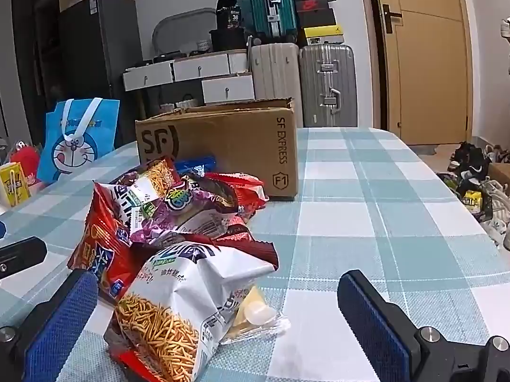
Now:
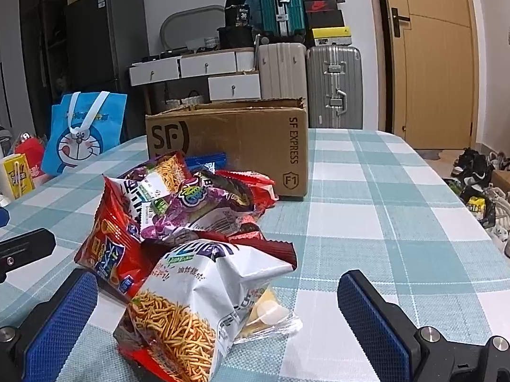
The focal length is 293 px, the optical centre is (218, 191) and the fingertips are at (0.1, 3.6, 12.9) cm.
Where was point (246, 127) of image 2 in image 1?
[234, 129]
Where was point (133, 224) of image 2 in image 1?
[122, 229]
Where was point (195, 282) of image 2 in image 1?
[176, 284]
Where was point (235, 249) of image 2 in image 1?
[216, 250]
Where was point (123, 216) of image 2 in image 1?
[112, 221]
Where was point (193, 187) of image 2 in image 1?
[179, 190]
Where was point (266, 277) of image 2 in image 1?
[248, 277]
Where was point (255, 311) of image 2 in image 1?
[242, 312]
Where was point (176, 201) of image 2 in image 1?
[162, 205]
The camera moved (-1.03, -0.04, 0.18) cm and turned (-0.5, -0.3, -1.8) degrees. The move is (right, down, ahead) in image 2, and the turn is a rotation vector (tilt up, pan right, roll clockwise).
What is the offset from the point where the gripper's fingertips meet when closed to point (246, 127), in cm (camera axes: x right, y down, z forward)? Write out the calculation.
Same point in image 1: (234, 129)
Lens distortion: small
Corrected for the turn = (234, 129) rotated by (0.5, 0.3, 1.8) degrees = (238, 127)
Parallax in x = 238 − 246 = -8 px, too small to triangulate
Depth ≈ 35.9 cm
Right of the camera ≈ 3.6 cm
Down from the camera ≈ -8.0 cm
Offset = (right, down, depth) − fingertips = (3.6, -8.0, 35.9) − (0.1, 3.6, 12.9) = (3.5, -11.6, 23.0) cm
Between the fingers? no
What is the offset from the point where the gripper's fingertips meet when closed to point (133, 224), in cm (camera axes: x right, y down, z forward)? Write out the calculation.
Same point in image 1: (122, 229)
Lens distortion: too large to triangulate
Depth ≈ 24.5 cm
Right of the camera ≈ -7.3 cm
Down from the camera ≈ 2.9 cm
Offset = (right, down, depth) − fingertips = (-7.3, 2.9, 24.5) − (0.1, 3.6, 12.9) = (-7.4, -0.7, 11.6) cm
Between the fingers? no
